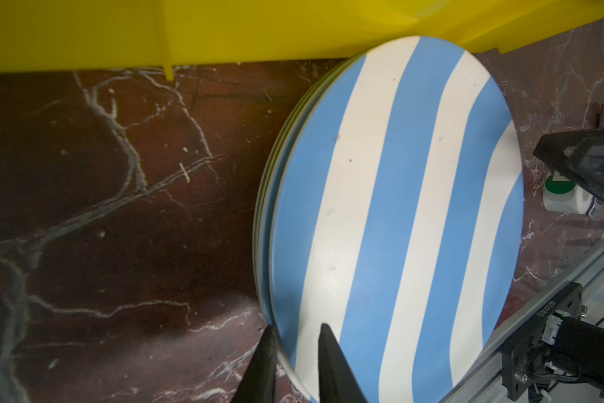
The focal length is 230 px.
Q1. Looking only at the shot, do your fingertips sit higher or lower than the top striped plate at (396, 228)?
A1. lower

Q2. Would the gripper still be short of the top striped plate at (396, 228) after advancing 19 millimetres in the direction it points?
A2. yes

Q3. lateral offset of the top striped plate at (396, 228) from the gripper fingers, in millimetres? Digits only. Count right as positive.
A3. 57

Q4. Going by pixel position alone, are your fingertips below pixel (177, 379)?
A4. no

